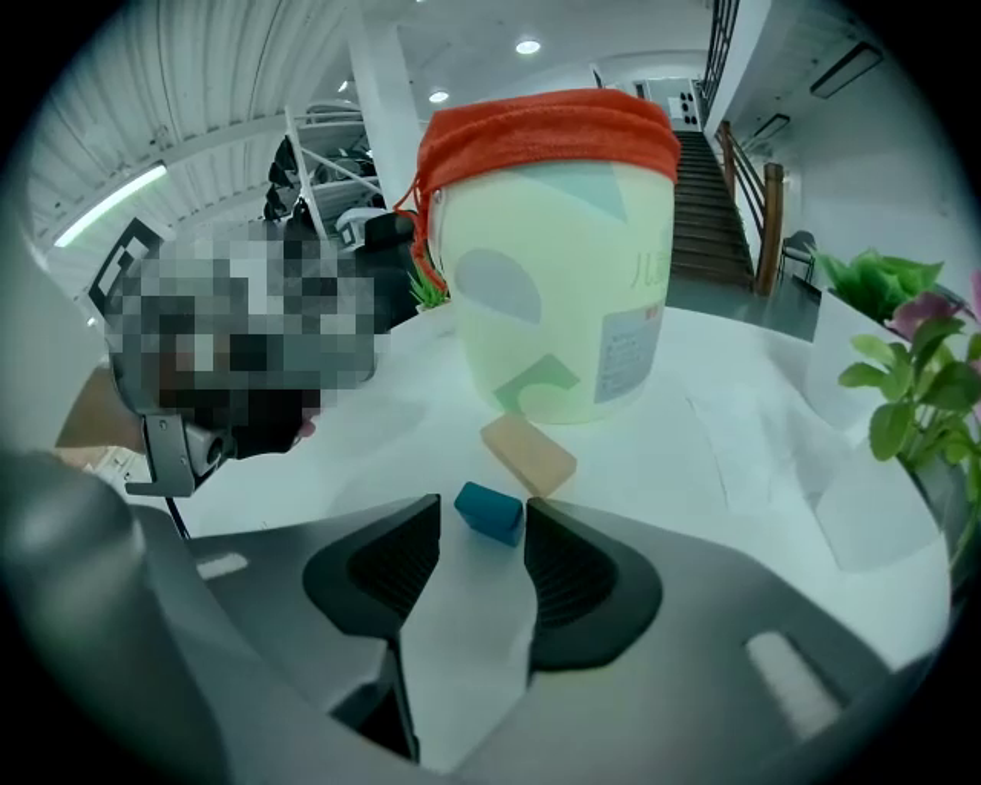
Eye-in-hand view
In three-dimensional space, how far apart are the blue block at pixel x=492, y=514 and the plain wooden block at pixel x=540, y=465?
Options: 19.4 cm | 9.3 cm | 4.4 cm | 40.5 cm
4.4 cm
The plain wooden block at pixel x=540, y=465 width?
Options: 6.6 cm | 30.7 cm | 3.1 cm | 14.3 cm
3.1 cm
Which one is more distant from the lens: the blue block at pixel x=492, y=514 or the plain wooden block at pixel x=540, y=465?
Options: the blue block | the plain wooden block
the plain wooden block
